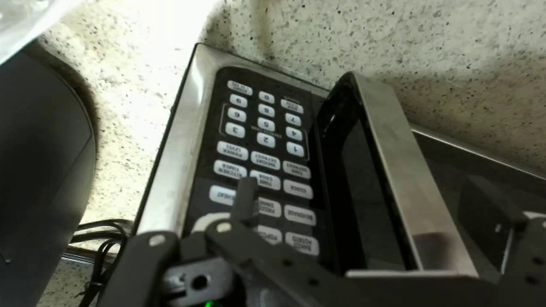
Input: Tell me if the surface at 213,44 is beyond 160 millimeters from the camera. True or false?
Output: true
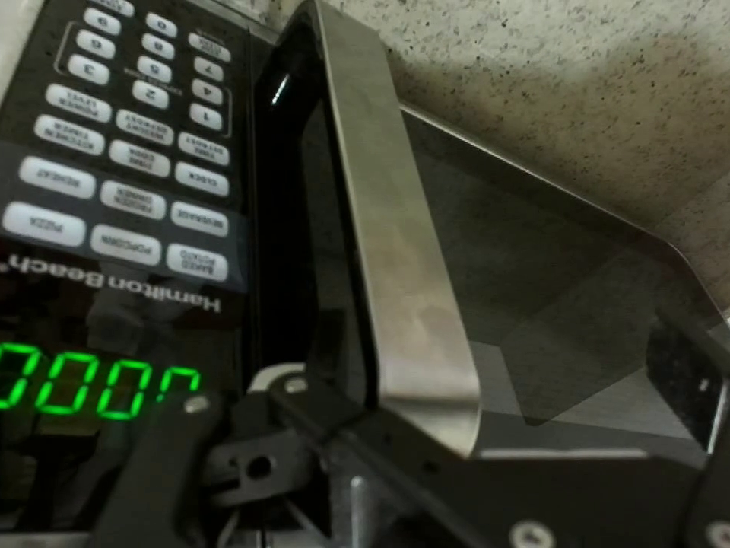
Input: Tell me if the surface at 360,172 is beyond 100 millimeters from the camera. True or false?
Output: true
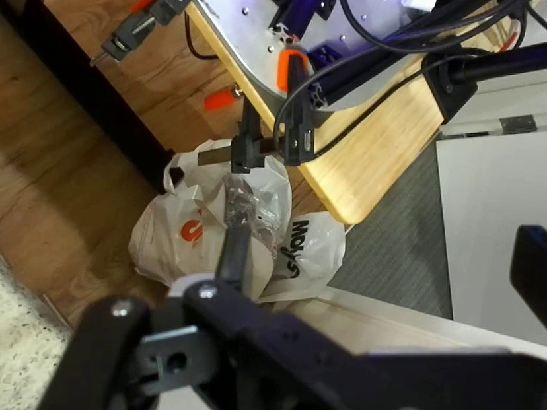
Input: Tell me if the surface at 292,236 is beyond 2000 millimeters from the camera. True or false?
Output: false
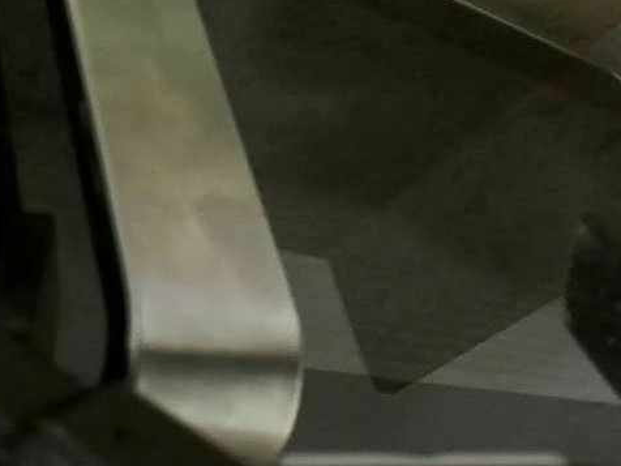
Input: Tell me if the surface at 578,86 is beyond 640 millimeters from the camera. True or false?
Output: false
